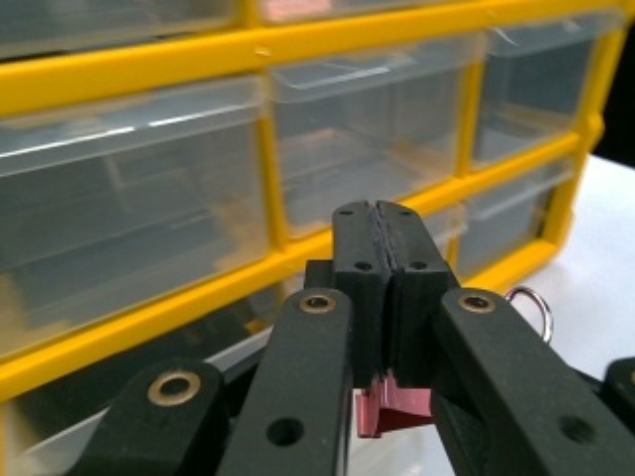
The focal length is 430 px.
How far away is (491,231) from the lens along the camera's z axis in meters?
0.307

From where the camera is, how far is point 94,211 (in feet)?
0.507

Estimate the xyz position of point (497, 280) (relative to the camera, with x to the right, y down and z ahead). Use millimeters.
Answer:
(136, 32, 319)

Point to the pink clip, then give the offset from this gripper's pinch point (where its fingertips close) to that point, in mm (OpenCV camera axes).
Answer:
(397, 409), offset (1, 30, -20)

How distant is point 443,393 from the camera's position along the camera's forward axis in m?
0.082

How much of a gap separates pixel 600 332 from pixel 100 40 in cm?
34.5

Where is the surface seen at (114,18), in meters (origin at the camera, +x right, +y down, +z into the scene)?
(-0.066, -0.071, 0.143)

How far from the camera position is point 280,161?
0.183m

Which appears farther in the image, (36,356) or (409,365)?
(36,356)

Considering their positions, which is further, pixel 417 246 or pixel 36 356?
pixel 36 356

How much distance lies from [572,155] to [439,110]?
15.2cm

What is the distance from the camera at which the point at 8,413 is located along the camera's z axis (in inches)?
6.34

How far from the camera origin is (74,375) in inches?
7.09

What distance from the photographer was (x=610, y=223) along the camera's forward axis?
41.5 cm

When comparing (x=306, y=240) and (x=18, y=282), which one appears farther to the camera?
(x=306, y=240)

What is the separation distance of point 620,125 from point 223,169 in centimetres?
123.9

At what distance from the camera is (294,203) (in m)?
0.197

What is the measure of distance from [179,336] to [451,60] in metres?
0.174
